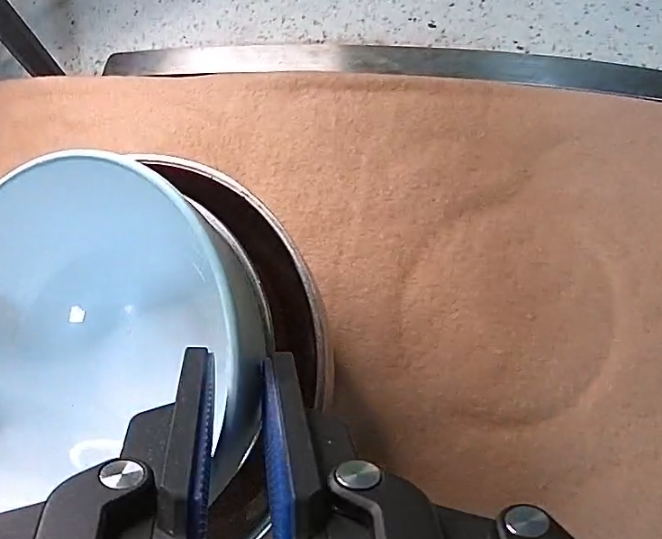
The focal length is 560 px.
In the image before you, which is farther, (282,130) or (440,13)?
(440,13)

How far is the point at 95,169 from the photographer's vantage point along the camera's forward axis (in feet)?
0.442

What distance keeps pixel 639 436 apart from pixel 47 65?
36.0 centimetres

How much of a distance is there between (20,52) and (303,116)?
7.08 inches

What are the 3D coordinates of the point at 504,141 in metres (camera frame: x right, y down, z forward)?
(0.076, -0.053, 0.227)

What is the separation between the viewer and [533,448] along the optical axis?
193mm

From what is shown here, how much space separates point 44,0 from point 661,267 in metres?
0.450

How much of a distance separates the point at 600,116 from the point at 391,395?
0.149 meters

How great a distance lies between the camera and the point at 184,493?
0.249ft

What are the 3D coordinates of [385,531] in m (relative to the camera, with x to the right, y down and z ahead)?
(0.009, 0.036, 0.071)

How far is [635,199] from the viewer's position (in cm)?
20.9

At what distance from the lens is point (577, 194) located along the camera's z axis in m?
0.216

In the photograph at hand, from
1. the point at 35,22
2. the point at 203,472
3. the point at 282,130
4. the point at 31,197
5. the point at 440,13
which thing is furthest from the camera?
the point at 35,22

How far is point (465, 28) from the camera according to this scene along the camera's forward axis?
285 millimetres

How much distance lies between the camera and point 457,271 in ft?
0.710

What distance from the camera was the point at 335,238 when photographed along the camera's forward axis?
23.0 cm

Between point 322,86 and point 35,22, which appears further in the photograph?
point 35,22

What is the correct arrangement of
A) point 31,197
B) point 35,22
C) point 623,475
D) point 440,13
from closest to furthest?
point 31,197 < point 623,475 < point 440,13 < point 35,22

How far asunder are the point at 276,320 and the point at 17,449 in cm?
8.8

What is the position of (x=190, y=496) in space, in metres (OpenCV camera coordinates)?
(-0.020, 0.034, 0.076)

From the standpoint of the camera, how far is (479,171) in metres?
0.226

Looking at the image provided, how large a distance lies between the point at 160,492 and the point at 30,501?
0.283ft

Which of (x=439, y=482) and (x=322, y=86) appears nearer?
(x=439, y=482)
